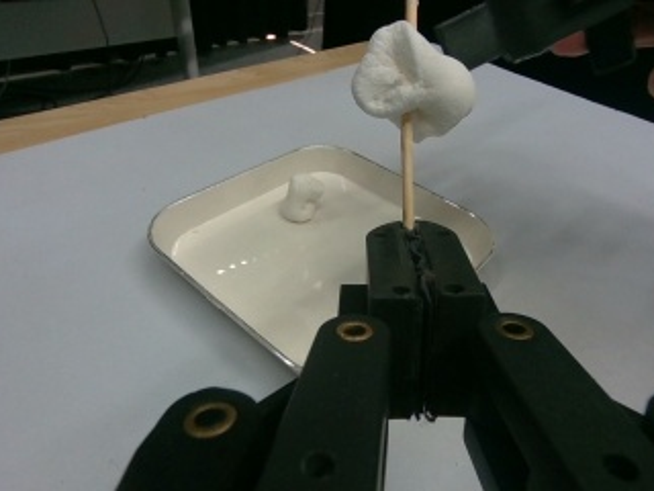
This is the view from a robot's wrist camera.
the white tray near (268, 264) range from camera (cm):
24
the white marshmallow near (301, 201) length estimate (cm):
3
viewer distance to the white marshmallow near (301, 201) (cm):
27
